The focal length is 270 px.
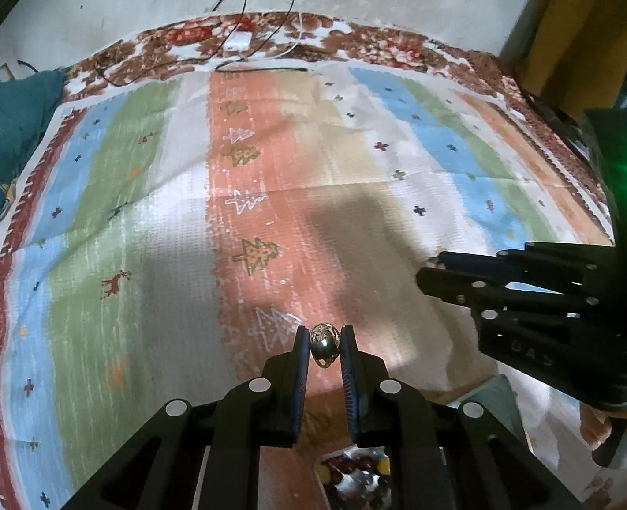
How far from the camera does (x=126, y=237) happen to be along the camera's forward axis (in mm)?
225

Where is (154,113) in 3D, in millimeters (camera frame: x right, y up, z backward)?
(-265, 238, -351)

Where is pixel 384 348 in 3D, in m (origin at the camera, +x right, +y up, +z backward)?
(0.058, -0.076, -0.207)

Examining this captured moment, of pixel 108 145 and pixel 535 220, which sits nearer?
pixel 108 145

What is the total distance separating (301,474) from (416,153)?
0.40m

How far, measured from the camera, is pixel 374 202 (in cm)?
29.5

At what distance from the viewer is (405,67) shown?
0.62 m

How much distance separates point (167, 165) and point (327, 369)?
0.29 meters

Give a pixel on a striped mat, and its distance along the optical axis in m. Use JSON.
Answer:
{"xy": [142, 252], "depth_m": 0.223}

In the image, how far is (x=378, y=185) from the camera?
31.2cm

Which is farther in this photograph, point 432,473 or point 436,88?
point 436,88

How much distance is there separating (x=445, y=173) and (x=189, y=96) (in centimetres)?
43.9

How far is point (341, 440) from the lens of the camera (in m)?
0.16

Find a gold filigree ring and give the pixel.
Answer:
[325,345]

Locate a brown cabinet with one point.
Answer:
(584, 35)

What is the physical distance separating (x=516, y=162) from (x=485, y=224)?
0.994 ft

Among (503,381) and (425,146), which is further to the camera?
(425,146)

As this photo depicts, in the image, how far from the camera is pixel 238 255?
0.24m

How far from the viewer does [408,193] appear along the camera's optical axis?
312 millimetres

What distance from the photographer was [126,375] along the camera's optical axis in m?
0.16
